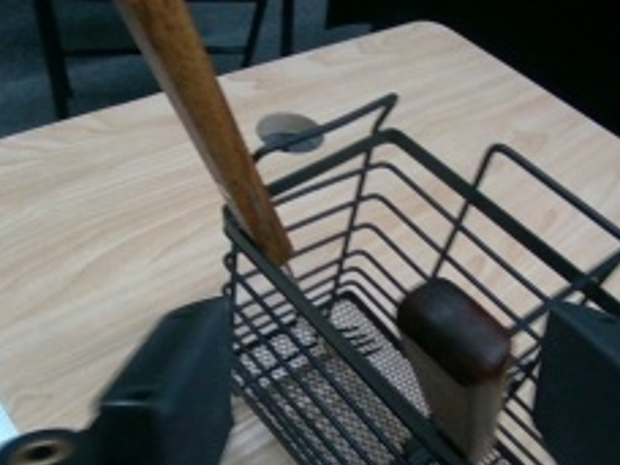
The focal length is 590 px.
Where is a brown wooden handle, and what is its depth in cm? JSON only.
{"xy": [218, 137], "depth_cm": 14.3}
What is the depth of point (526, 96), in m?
0.514
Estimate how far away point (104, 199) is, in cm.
35.7
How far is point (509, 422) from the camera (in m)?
0.299
